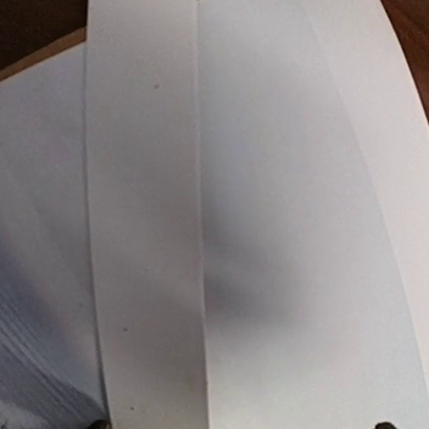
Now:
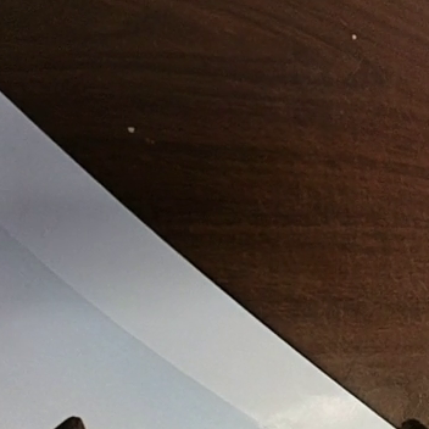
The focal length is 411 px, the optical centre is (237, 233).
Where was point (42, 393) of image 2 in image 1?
[325, 360]
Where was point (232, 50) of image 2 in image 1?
out of view
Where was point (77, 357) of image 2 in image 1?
[369, 327]
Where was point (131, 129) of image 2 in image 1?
out of view
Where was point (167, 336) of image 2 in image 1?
[427, 326]
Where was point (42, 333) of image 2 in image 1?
[355, 291]
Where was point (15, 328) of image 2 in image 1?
[335, 278]
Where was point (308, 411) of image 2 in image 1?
out of view
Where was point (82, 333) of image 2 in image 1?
[382, 302]
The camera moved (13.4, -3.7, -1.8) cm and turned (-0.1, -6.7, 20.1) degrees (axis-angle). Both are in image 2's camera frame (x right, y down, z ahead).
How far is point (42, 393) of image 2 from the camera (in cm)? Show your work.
In image 1: (325, 360)
Lens distortion: too large to triangulate
Depth: about 14.3 cm
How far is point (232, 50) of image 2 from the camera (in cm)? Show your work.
In image 1: out of view, so can't triangulate
Depth: about 18.5 cm
